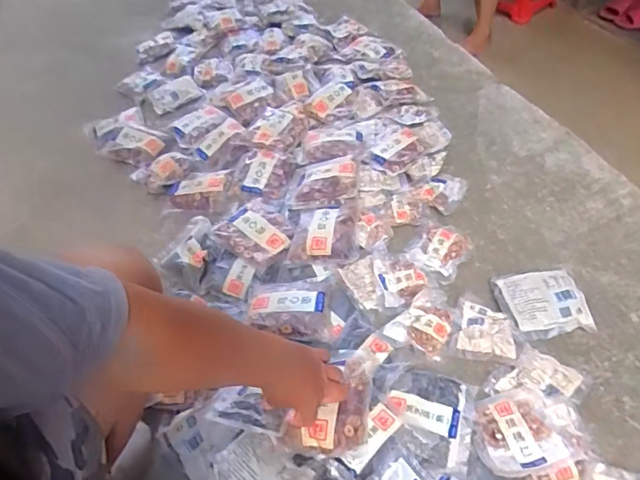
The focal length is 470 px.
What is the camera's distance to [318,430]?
666mm

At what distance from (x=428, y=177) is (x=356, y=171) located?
0.151 metres

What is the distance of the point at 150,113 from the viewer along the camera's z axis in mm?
1340

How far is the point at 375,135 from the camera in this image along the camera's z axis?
1.060 meters

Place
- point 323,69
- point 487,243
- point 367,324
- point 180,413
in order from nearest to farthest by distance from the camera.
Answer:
1. point 180,413
2. point 367,324
3. point 487,243
4. point 323,69

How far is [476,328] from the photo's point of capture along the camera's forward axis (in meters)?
0.772

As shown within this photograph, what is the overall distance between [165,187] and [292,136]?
0.317 metres

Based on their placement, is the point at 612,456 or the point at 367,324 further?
the point at 367,324

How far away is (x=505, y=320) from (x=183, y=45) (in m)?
1.230

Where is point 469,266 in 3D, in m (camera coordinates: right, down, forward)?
(0.274, 0.048, 0.869)

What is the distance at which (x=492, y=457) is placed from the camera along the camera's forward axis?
2.127 feet

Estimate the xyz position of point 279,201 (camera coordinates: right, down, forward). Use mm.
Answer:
(-87, -84, 1021)

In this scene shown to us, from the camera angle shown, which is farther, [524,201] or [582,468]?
[524,201]

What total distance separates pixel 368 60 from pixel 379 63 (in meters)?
0.054

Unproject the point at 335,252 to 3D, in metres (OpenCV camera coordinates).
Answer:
(0.029, 0.024, 0.886)

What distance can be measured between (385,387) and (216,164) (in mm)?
649

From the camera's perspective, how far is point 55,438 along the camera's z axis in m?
0.424

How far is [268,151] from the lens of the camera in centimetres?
108.5

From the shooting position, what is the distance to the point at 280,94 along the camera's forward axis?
1.227 metres

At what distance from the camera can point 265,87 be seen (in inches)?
48.56

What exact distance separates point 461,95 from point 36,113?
1184mm

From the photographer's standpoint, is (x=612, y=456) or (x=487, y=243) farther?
(x=487, y=243)

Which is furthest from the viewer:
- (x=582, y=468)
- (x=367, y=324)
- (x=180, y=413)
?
(x=367, y=324)
